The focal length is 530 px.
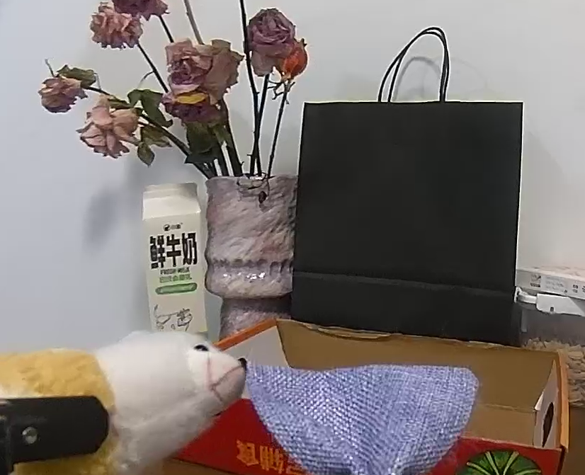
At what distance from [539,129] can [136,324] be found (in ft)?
2.26

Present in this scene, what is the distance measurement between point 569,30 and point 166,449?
0.64 metres

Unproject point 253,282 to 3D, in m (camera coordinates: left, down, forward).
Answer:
(0.047, 0.053, 0.624)

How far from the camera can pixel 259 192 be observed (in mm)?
616

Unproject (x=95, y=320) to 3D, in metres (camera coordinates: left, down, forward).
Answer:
(0.362, 0.134, 0.910)

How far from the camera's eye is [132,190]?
849 millimetres

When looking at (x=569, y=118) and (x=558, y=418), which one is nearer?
(x=558, y=418)

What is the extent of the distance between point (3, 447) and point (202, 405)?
4.27 inches

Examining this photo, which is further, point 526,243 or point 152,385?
point 526,243

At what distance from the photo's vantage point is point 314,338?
1.933ft

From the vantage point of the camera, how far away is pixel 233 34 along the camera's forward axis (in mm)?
756

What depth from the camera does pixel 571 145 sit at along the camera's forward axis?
22.64 inches

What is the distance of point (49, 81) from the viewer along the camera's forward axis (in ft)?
2.10

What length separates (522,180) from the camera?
605 mm

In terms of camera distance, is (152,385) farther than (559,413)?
No

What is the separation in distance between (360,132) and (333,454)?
48.1cm

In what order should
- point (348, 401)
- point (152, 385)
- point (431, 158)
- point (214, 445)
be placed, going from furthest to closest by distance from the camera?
point (431, 158) > point (214, 445) > point (152, 385) > point (348, 401)

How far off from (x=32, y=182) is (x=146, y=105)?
17.38 inches

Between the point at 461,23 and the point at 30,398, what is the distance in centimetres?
65.1

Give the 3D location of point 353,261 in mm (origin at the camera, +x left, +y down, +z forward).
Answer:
(-68, 27, 584)

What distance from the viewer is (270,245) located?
2.045 feet

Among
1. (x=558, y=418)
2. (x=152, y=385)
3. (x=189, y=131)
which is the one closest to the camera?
(x=152, y=385)

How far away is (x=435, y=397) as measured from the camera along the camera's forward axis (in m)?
0.16
